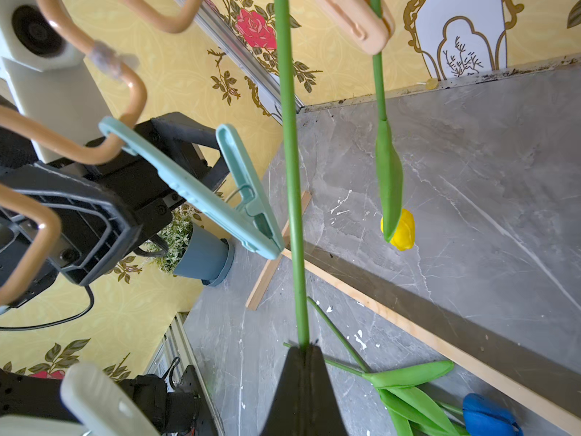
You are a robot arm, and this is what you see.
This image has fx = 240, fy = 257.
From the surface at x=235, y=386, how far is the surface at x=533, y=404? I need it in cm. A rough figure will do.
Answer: Roughly 45 cm in a straight line.
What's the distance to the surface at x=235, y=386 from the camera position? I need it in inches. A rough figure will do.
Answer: Close to 19 in.
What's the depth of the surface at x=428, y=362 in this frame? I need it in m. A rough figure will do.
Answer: Roughly 0.29 m.
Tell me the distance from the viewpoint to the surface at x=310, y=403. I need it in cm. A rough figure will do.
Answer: The surface at x=310, y=403 sits about 7 cm away.
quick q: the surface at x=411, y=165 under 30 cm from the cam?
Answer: No.
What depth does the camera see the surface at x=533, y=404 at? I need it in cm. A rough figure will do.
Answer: About 19 cm.
